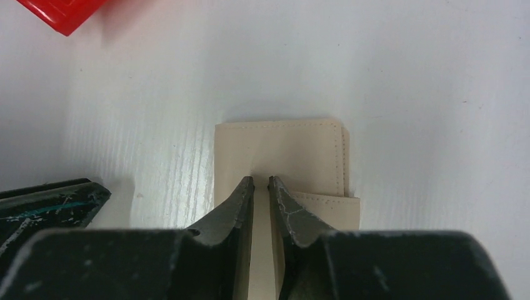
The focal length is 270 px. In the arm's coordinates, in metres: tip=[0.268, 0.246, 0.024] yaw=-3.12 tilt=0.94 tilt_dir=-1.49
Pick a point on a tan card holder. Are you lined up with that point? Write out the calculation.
Tan card holder: pixel (281, 156)
Spot straight below the gripper: (261, 180)
Error right in the image ≈ 0.011 m
Error up in the image ≈ 0.014 m
Image right, in the arm's axes = (cos(yaw), sin(yaw)) = (cos(-3.12), sin(-3.12)) = (-1.000, -0.022)
Image up, in the arm's axes = (-sin(yaw), cos(yaw)) = (0.022, -1.000)
Move = error right × image right + error up × image up = 0.011 × (-1.000, -0.022) + 0.014 × (0.022, -1.000) = (-0.011, -0.014) m
New position = tip + move = (0.268, 0.246) + (-0.011, -0.014) = (0.257, 0.232) m
Distance to move = √((-0.011)² + (-0.014)²) = 0.018 m
Lined up (within 0.02 m)? 0.018 < 0.02, so yes
